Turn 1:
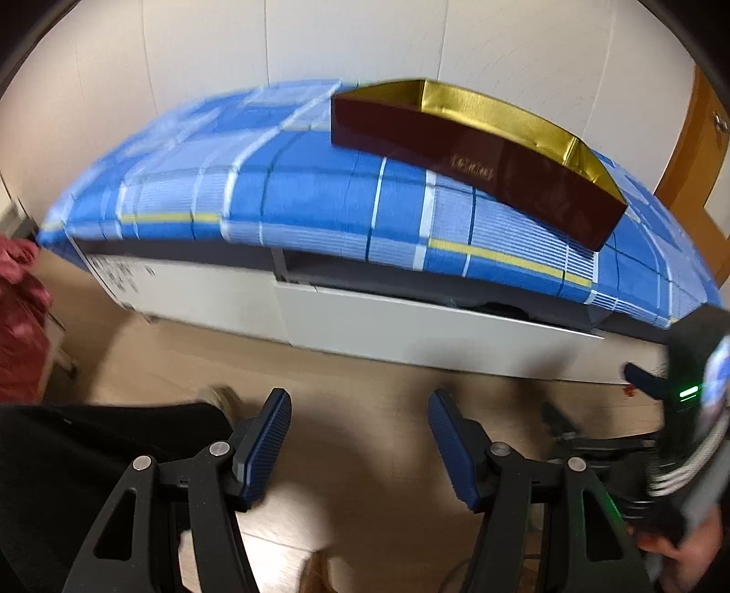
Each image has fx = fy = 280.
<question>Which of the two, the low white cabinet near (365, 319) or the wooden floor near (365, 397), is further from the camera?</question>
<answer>the wooden floor</answer>
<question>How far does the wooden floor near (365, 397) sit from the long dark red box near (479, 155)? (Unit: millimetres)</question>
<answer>469 mm</answer>
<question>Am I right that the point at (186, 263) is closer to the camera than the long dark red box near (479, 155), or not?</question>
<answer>no</answer>
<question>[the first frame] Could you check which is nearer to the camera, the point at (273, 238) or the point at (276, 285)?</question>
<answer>the point at (273, 238)</answer>
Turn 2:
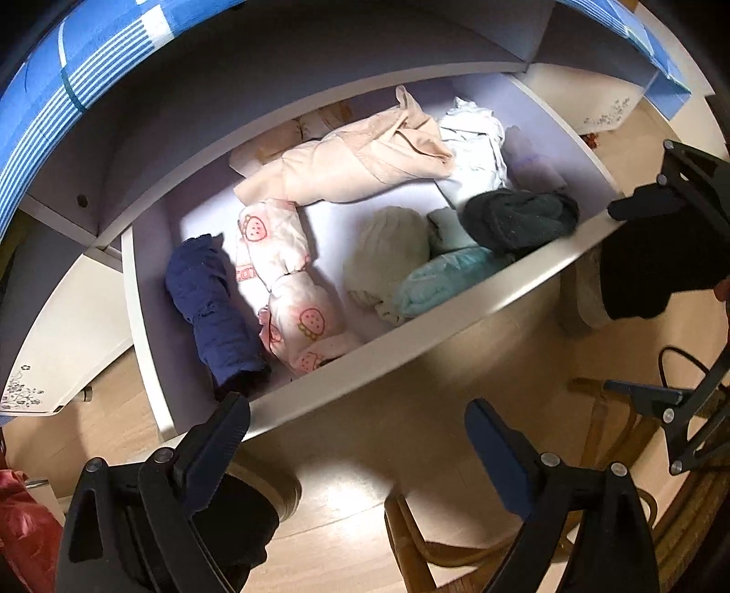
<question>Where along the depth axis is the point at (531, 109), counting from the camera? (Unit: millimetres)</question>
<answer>209 mm</answer>
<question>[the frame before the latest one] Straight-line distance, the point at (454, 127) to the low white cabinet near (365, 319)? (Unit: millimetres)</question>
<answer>289 mm</answer>
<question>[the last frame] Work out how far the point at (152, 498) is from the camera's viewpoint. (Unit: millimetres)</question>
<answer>45 mm</answer>
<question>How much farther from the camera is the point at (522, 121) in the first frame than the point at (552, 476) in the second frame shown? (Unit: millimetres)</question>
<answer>253 mm</answer>
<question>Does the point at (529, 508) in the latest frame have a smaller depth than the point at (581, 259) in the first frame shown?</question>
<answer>yes</answer>
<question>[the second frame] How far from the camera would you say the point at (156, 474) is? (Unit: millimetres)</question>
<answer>54 mm</answer>
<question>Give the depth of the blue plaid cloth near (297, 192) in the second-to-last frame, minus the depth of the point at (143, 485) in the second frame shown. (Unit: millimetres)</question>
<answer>166 mm</answer>
